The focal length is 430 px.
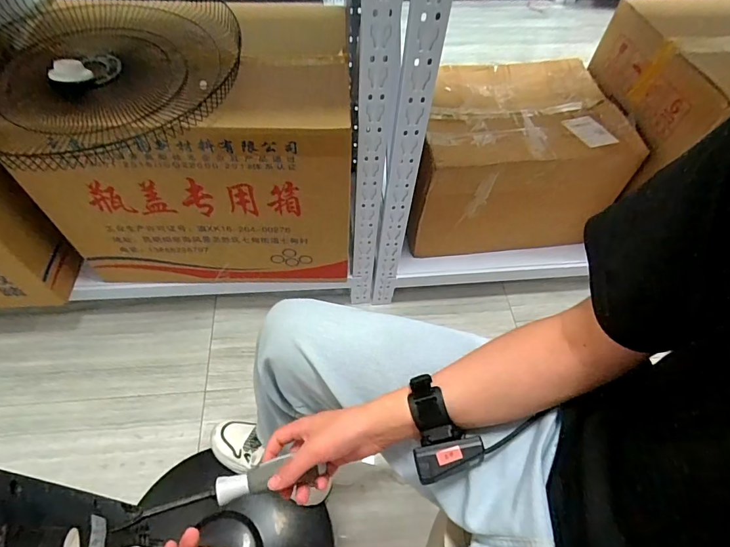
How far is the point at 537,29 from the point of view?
2.051 m

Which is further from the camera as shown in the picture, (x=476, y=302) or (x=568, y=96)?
(x=476, y=302)

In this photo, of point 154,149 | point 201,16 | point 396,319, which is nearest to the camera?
point 396,319

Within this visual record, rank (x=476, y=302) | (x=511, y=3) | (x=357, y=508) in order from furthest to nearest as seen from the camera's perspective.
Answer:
1. (x=511, y=3)
2. (x=476, y=302)
3. (x=357, y=508)

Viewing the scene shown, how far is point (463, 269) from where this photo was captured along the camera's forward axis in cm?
107.4

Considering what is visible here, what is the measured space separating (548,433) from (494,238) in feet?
2.242

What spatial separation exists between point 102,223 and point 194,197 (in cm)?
22.3

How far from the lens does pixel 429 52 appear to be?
1.888 ft

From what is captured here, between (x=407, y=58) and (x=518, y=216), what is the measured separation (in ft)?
1.770

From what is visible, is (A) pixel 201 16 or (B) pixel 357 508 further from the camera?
(B) pixel 357 508

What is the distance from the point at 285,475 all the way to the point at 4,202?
0.750m

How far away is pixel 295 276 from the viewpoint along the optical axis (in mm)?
1029

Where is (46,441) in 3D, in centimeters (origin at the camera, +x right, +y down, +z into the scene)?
(-71.4, 37.7, 95.3)

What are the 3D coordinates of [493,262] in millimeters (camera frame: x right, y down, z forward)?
(321, -27, 1074)

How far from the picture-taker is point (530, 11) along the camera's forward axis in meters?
2.029

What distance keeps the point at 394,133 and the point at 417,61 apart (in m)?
0.128

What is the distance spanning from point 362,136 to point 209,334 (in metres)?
0.691

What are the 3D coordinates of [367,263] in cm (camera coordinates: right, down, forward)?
(0.5, -2.3, 101.0)

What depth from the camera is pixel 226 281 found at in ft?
3.418

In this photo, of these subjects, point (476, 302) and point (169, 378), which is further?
point (476, 302)

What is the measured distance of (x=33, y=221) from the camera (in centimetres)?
83.0

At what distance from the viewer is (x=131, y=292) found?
1.067m

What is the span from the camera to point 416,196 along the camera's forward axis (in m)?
0.881
